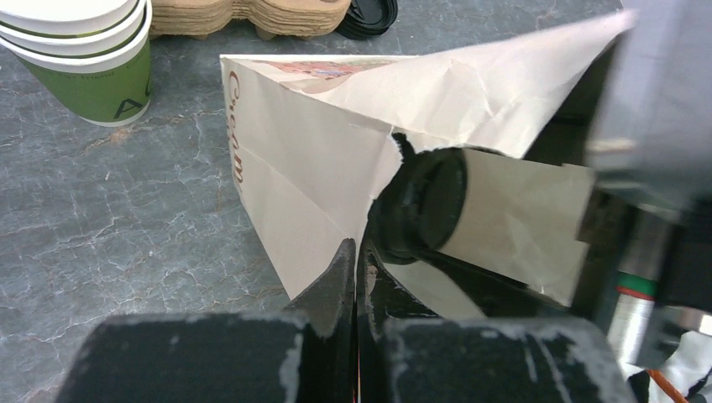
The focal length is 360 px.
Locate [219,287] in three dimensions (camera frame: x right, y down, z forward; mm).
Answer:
(-118, 70, 300)

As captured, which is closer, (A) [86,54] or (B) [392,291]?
(B) [392,291]

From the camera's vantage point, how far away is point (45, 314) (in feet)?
0.830

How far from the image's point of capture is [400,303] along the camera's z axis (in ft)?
0.274

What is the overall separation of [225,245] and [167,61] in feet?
0.590

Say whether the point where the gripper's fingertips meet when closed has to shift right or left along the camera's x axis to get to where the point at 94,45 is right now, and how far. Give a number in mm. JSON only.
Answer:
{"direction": "left", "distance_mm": 147}

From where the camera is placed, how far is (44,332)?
9.86 inches

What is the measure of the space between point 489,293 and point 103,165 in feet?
1.001

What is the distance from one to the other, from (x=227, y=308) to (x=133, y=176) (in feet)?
0.438

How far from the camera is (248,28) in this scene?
0.373 meters

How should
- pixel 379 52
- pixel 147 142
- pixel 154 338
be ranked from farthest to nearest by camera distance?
pixel 379 52, pixel 147 142, pixel 154 338

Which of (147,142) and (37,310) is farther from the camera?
(147,142)

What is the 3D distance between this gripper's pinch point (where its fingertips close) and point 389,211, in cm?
5.6

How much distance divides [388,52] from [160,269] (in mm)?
339

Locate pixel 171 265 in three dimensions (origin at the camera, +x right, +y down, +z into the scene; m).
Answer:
(-0.153, 0.051, 0.291)

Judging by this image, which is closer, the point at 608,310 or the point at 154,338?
the point at 154,338

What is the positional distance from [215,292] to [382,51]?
12.76 inches

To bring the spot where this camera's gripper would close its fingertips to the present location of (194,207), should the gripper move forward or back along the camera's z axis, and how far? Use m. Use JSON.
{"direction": "forward", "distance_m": 0.160}

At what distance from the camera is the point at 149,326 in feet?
0.110

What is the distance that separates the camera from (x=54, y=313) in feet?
0.837

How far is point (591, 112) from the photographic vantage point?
0.459 ft

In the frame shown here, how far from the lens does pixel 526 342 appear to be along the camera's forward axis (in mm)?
32

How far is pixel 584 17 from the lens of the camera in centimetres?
63.8

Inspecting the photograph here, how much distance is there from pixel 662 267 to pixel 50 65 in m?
0.297

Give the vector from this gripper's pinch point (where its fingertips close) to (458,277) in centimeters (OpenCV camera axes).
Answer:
(4.6, 1.6, 1.7)

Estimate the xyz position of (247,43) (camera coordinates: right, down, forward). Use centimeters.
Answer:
(-11.7, -16.3, 36.9)

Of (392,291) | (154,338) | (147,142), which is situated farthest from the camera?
(147,142)
